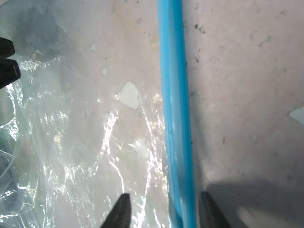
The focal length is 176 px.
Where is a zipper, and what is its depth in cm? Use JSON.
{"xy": [171, 46], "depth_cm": 9.6}
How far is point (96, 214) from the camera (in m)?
0.163
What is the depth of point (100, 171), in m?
0.154
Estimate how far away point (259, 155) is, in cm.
8.1
